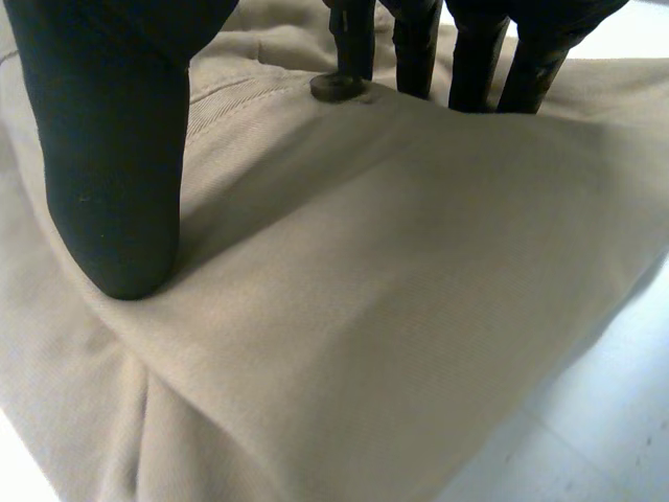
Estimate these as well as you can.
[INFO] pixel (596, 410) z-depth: 0.223 m
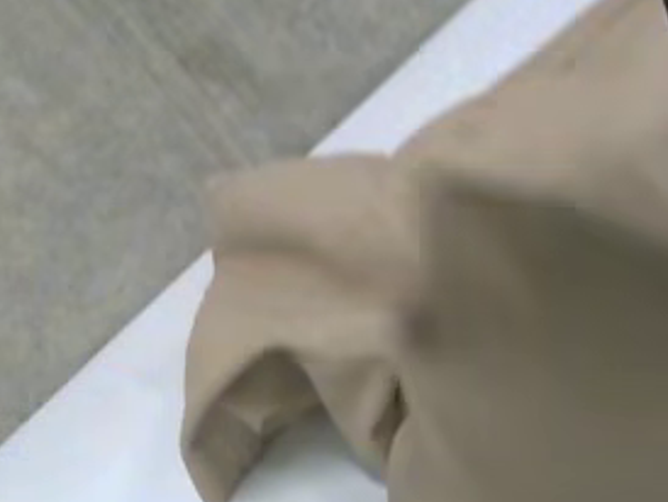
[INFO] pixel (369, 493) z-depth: 0.439 m
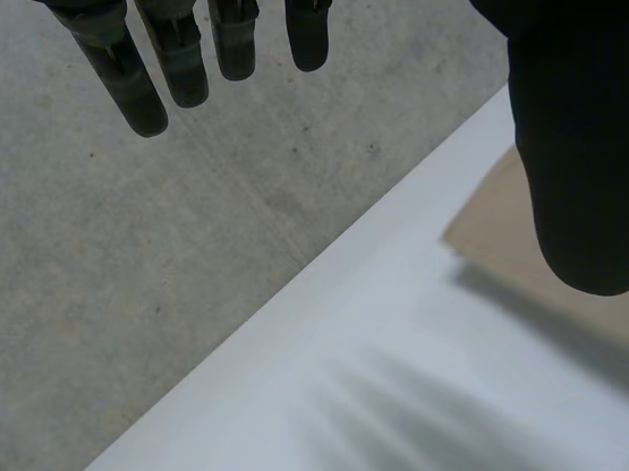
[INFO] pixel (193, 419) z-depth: 0.530 m
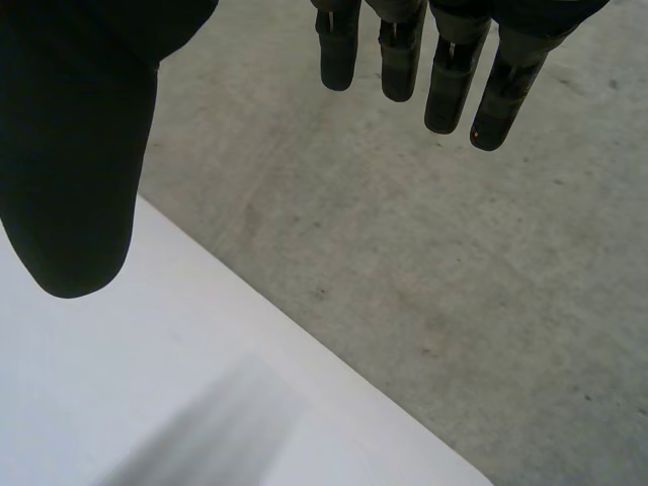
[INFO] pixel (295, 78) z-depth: 0.680 m
